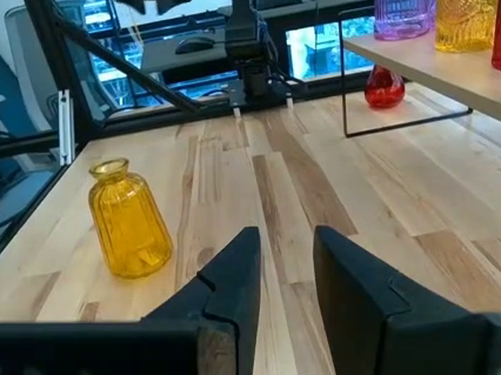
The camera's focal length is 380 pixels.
> which way vertically in the image should the gripper go to move toward the yellow vase near column 476, row 0, down or up?
up
> Is the amber vase near column 132, row 230 sitting left or right of the yellow vase near column 476, row 0 in the photo?
left
> Does the amber vase near column 132, row 230 need to move down or up in the image so that it reaches the yellow vase near column 476, row 0?
up
